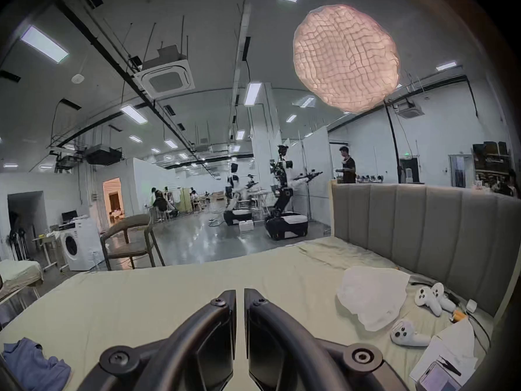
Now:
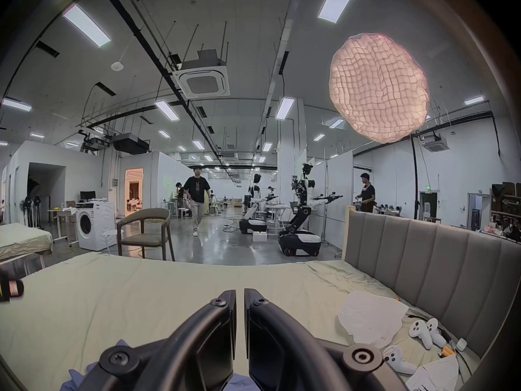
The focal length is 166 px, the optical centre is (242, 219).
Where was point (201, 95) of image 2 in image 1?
[165, 93]
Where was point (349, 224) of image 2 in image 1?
[334, 198]
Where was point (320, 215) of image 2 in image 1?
[303, 195]
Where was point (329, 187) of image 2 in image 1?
[307, 165]
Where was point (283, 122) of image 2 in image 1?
[253, 108]
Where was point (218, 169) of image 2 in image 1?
[195, 165]
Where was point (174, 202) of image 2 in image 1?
[155, 206]
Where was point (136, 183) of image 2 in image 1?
[115, 194]
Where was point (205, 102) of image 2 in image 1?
[171, 100]
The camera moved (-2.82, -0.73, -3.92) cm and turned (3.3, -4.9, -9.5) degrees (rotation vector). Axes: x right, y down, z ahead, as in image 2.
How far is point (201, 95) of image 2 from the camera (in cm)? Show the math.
Same point in image 1: (165, 93)
Lens distortion: too large to triangulate
Estimated depth ≈ 299.6 cm
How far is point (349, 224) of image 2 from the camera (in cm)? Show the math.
Same point in image 1: (334, 198)
Lens distortion: too large to triangulate
Estimated depth ≈ 97.6 cm
